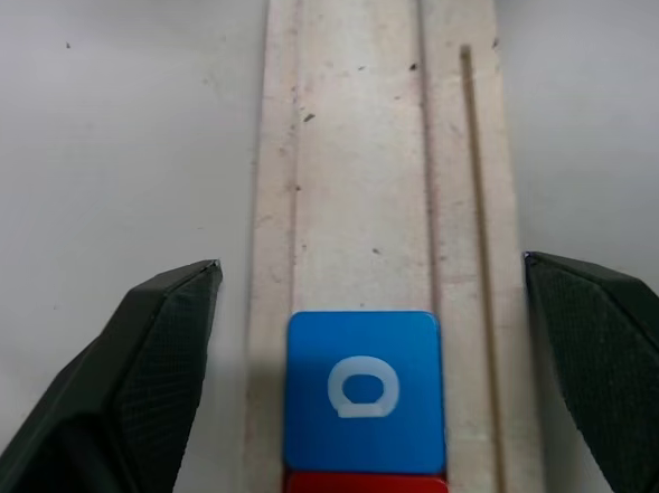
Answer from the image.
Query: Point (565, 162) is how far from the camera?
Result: about 0.106 metres
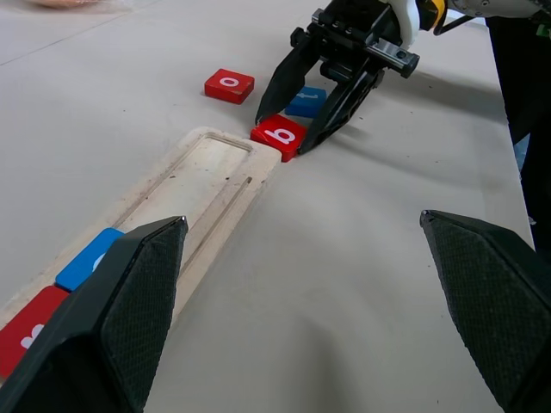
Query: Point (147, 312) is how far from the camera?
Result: about 0.072 metres
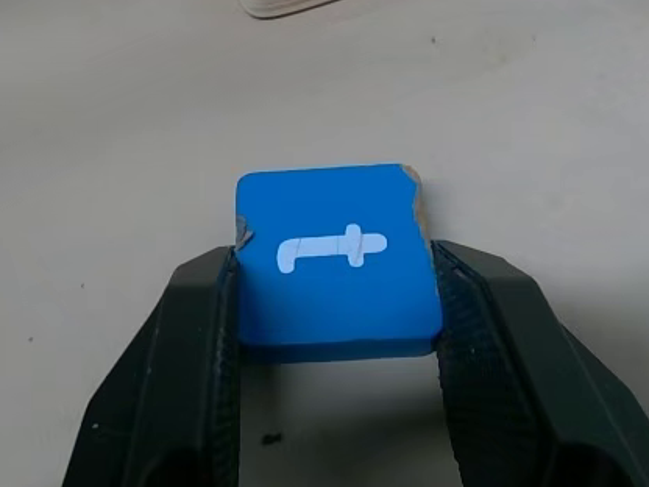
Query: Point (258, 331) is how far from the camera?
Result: about 0.088 metres
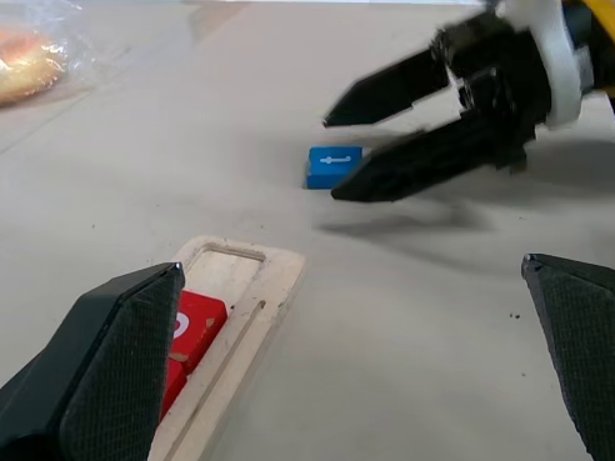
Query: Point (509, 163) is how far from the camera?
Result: about 0.223 metres
